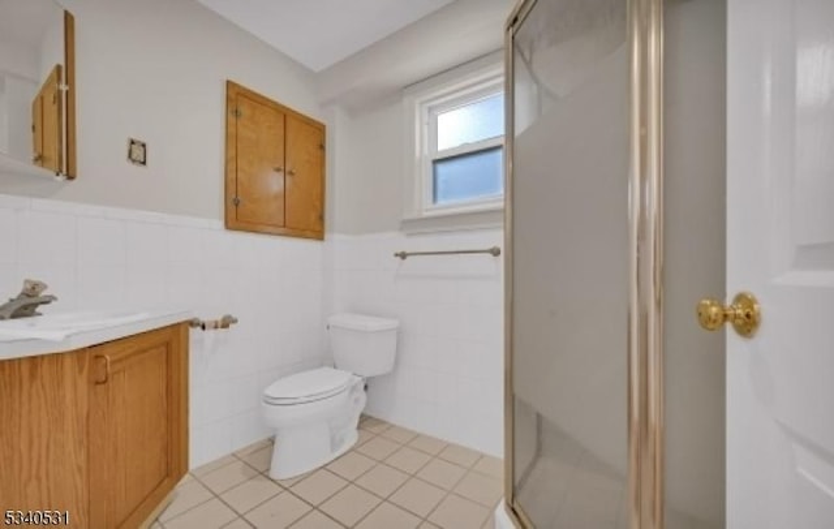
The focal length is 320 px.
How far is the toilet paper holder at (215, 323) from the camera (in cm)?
154.6
